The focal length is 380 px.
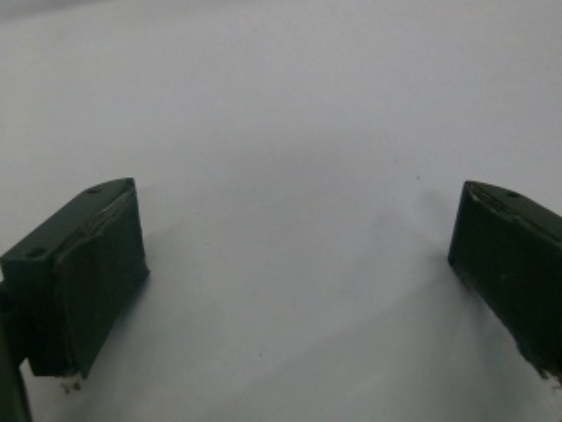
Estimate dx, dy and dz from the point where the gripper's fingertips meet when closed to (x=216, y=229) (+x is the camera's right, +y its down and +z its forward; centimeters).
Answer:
(-2.1, 1.0, 0.1)

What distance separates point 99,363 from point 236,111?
9.0cm

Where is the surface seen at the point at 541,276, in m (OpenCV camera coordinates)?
(0.045, 0.011, 0.066)

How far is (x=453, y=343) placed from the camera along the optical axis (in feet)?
0.309

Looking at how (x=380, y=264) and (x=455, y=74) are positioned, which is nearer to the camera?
(x=380, y=264)

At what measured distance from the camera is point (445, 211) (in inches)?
4.56

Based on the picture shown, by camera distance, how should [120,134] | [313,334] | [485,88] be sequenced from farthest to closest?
[485,88] > [120,134] > [313,334]

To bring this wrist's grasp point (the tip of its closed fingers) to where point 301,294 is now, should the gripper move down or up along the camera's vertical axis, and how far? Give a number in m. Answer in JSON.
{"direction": "down", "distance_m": 0.026}

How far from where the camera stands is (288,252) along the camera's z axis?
4.18 inches

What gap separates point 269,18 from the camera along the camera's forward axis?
0.170 metres

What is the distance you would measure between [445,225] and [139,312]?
8.9cm

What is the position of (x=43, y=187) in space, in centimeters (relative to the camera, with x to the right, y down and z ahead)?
(-7.3, -0.7, 11.5)

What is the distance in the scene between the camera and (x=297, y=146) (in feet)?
0.420

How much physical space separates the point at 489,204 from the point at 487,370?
41mm

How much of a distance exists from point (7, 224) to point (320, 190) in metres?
0.092

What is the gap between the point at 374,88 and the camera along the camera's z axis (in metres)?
0.146

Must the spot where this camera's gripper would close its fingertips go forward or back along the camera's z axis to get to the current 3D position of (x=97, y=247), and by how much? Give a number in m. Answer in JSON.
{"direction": "back", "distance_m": 0.039}

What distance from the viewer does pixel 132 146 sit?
125 mm

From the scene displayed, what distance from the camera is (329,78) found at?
5.84 inches

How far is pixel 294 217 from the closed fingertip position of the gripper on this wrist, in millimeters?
8

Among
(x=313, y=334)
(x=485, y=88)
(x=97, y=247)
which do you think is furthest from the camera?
(x=485, y=88)

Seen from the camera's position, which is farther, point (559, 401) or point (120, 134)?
point (120, 134)

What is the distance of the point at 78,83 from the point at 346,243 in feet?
0.380

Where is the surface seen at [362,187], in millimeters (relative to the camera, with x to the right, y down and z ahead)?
(25, -7, 120)

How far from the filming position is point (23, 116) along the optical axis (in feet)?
0.430

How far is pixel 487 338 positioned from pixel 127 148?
4.66 inches
